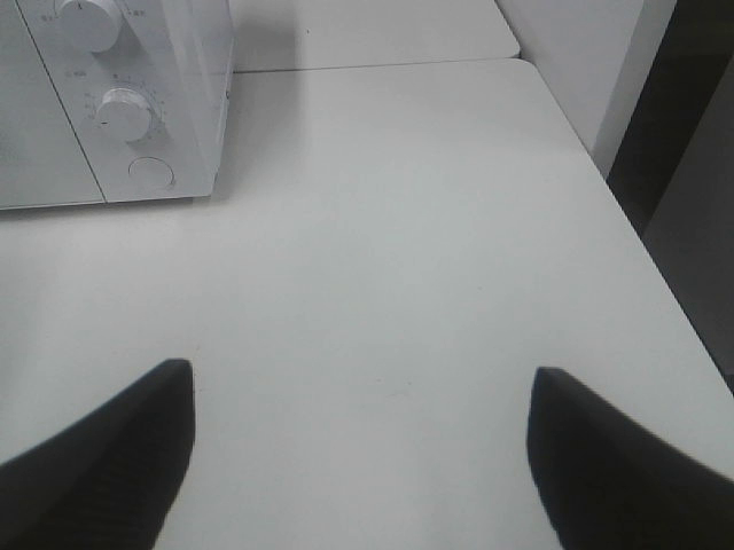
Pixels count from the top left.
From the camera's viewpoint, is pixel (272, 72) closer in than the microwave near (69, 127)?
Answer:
No.
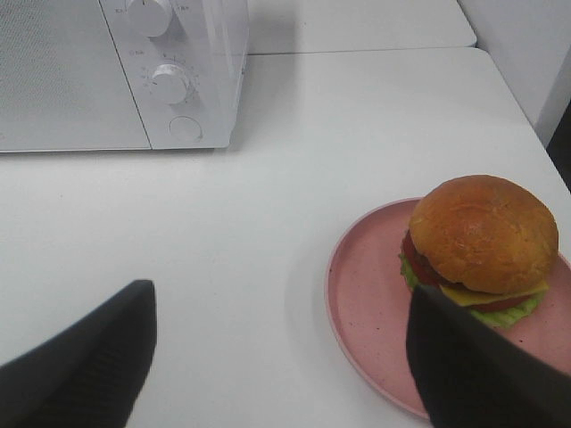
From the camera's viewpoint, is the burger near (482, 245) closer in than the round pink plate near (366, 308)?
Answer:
Yes.
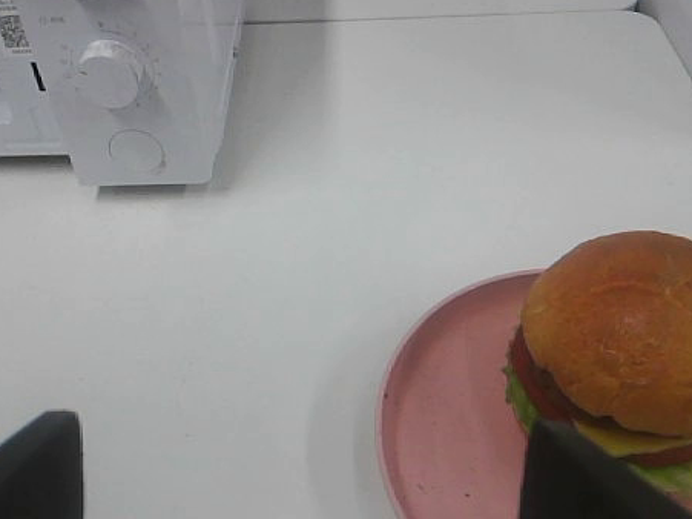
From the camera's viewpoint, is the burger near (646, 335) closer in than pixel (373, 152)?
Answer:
Yes.
